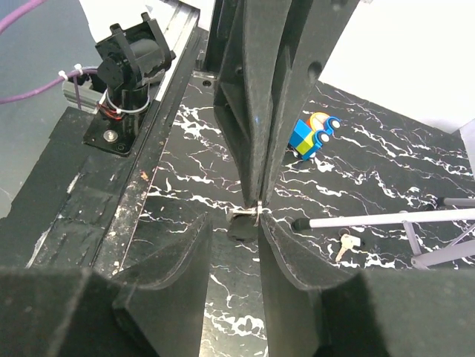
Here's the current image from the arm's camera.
side offset from the fingertips to the small key at pixel 349,241 = 0.192 meters to the right
the small key at pixel 349,241 ahead of fingertips along the gripper's pointing direction = 0.163 meters
